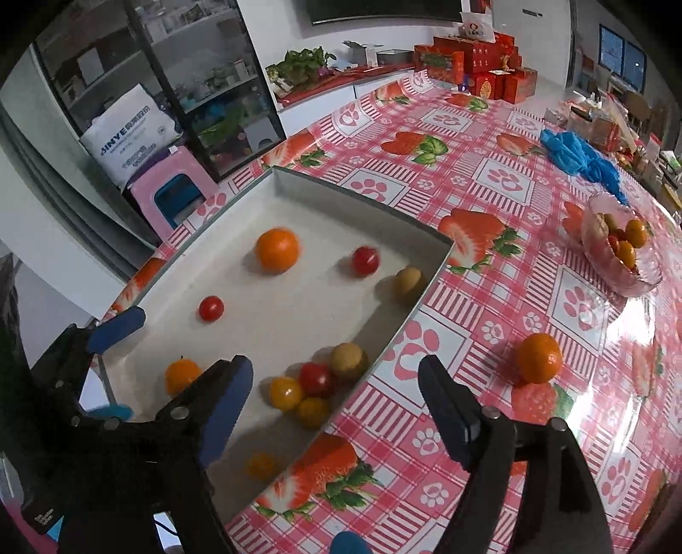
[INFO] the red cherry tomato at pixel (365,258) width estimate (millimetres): 22
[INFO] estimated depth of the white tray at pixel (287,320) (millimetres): 208
